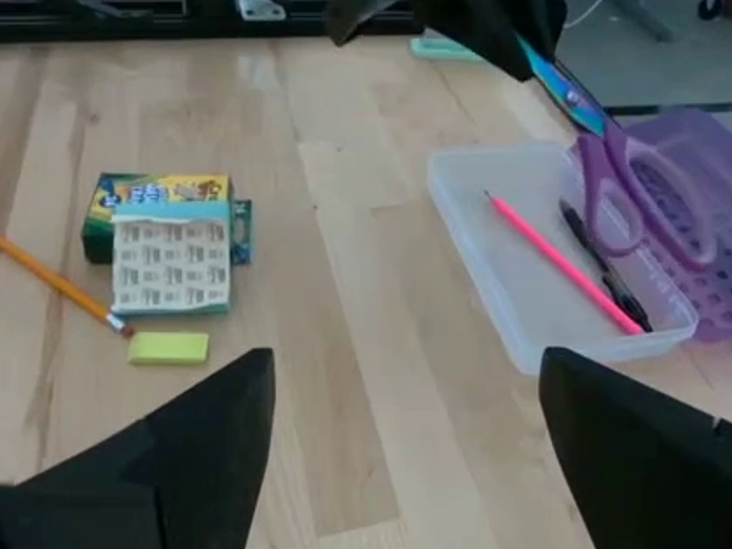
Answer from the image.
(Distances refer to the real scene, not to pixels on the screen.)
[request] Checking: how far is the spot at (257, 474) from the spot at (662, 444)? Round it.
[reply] About 6 cm
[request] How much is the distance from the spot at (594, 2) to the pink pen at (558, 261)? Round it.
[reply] About 299 cm
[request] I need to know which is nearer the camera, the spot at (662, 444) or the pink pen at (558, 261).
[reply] The spot at (662, 444)
